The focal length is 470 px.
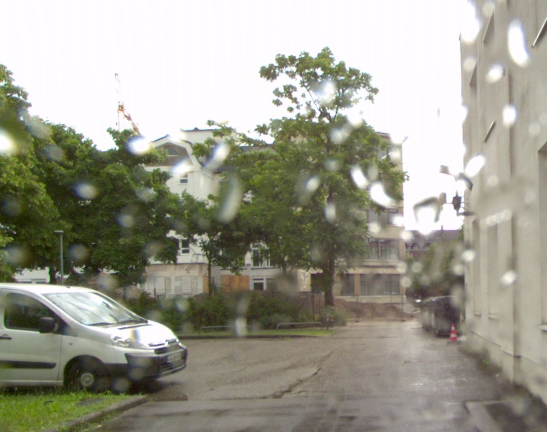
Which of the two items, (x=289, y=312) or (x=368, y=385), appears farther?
(x=289, y=312)

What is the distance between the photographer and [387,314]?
39742 mm

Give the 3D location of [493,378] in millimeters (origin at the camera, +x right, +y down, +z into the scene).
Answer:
(4046, 2946, 7759)

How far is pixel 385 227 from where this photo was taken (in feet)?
180

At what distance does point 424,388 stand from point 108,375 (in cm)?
504

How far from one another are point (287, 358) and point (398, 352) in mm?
3043

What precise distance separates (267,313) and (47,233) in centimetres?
1000

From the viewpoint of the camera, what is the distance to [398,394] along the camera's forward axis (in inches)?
277

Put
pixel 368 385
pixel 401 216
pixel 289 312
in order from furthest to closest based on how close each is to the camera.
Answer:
pixel 401 216
pixel 289 312
pixel 368 385

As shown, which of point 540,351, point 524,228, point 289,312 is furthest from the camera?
point 289,312

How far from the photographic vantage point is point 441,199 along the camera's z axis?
38.9 ft

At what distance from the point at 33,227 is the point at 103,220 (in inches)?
125

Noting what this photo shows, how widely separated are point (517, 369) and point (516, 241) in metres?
1.96

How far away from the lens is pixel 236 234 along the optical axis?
978 inches

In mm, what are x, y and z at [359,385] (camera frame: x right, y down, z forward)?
(1518, 3013, 7998)

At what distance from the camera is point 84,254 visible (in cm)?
2609

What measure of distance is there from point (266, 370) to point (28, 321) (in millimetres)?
4418

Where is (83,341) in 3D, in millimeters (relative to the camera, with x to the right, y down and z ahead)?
(-2843, 2000, 8053)

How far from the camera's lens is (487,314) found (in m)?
8.79

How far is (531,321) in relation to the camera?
5.63m

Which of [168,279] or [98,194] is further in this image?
[168,279]

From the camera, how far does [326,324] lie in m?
24.5

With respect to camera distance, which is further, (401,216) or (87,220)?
(401,216)
